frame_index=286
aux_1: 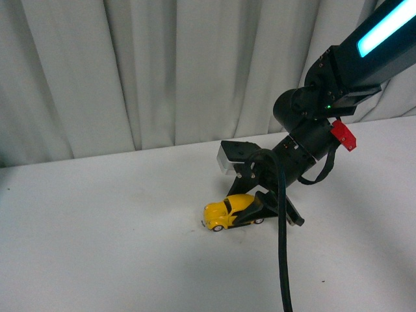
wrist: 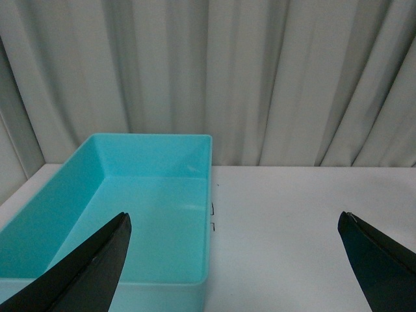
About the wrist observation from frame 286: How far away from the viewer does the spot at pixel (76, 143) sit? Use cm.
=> 58.3 cm
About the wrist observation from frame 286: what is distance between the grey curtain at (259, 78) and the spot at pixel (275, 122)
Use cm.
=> 10.0 cm
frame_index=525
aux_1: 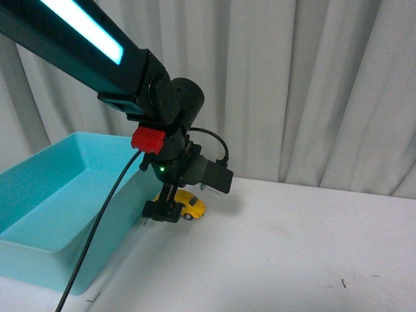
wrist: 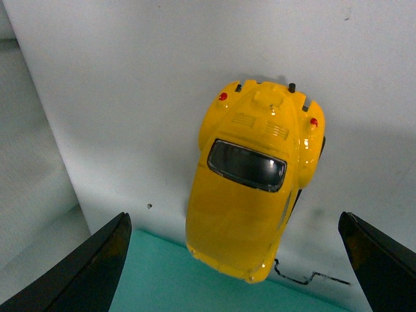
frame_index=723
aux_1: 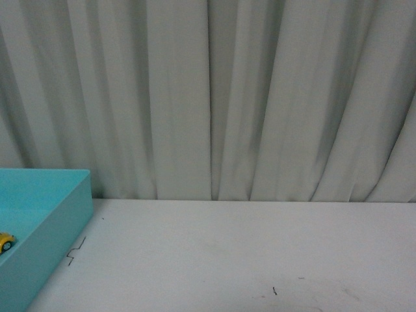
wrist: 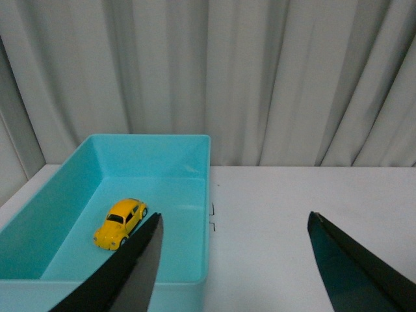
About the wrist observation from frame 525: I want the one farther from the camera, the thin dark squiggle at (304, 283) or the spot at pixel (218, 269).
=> the thin dark squiggle at (304, 283)
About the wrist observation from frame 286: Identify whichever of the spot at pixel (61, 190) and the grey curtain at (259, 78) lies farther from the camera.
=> the grey curtain at (259, 78)
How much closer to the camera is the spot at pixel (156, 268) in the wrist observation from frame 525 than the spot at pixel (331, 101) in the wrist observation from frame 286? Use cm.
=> 34.8 cm
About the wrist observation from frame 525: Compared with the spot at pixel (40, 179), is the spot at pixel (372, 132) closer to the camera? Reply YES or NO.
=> YES
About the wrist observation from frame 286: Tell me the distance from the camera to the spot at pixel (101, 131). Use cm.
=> 55.0 cm
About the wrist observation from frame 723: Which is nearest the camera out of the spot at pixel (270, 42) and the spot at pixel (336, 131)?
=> the spot at pixel (270, 42)
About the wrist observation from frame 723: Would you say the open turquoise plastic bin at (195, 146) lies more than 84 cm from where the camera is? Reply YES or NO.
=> NO
